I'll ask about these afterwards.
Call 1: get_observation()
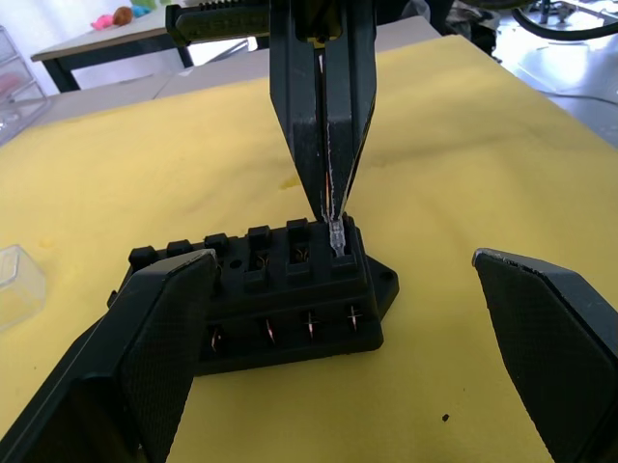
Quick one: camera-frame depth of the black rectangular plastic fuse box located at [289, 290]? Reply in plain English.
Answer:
From the viewpoint of this photo, the black rectangular plastic fuse box located at [289, 290] is 118 mm away.
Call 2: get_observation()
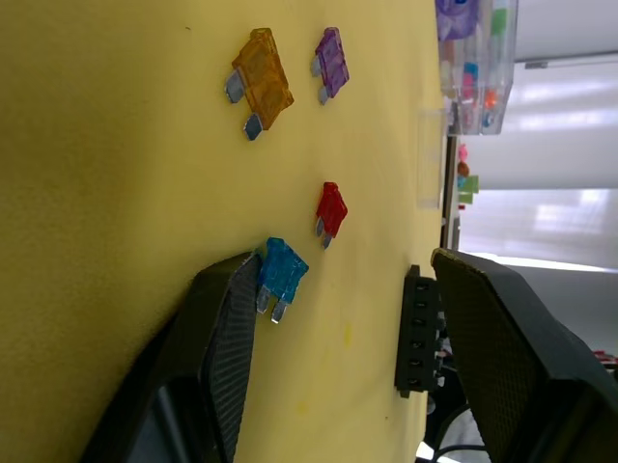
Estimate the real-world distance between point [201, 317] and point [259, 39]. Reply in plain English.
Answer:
Going straight from point [201, 317] to point [259, 39] covers 61 mm.
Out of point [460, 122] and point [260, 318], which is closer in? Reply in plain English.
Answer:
Looking at point [460, 122] and point [260, 318], what sits nearer the lens is point [260, 318].
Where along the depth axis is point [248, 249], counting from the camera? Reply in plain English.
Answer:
In this image, the depth of point [248, 249] is roughly 94 mm.
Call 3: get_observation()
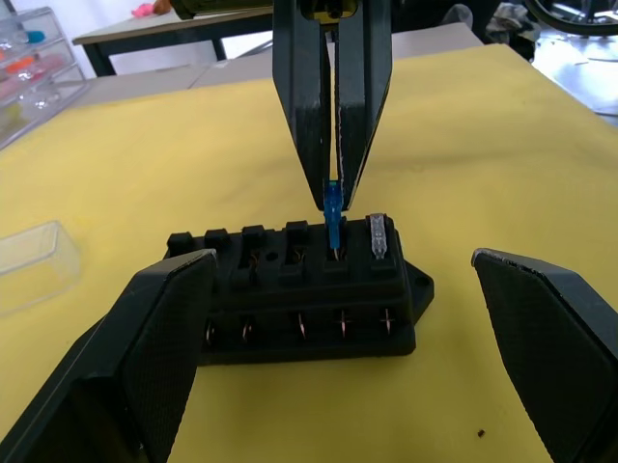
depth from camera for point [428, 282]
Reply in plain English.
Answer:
The camera sees point [428, 282] at a depth of 136 mm.
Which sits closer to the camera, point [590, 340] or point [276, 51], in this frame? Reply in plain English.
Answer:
Of point [590, 340] and point [276, 51], the shallower in depth is point [590, 340].
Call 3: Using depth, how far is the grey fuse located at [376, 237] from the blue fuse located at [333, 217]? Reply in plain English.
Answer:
Measured in 3D, the distance from the grey fuse located at [376, 237] to the blue fuse located at [333, 217] is 19 mm.
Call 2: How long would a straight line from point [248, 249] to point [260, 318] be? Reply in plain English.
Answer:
Between point [248, 249] and point [260, 318], the distance is 20 mm.
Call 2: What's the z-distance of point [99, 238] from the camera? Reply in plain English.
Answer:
The distance from the camera to point [99, 238] is 56 mm.
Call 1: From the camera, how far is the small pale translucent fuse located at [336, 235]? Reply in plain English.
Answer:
Along the camera's viewing axis, the small pale translucent fuse located at [336, 235] is 122 mm out.
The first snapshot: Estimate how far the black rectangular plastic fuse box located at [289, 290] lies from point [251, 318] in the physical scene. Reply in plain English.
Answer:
The vector from point [251, 318] to the black rectangular plastic fuse box located at [289, 290] has a length of 17 mm.
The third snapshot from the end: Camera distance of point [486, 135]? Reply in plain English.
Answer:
Measured from the camera, point [486, 135] is 219 mm away.
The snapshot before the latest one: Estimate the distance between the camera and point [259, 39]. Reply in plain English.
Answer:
The camera sees point [259, 39] at a depth of 83 mm.
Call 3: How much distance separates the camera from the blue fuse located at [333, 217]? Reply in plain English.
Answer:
The blue fuse located at [333, 217] appears at a camera distance of 110 mm.
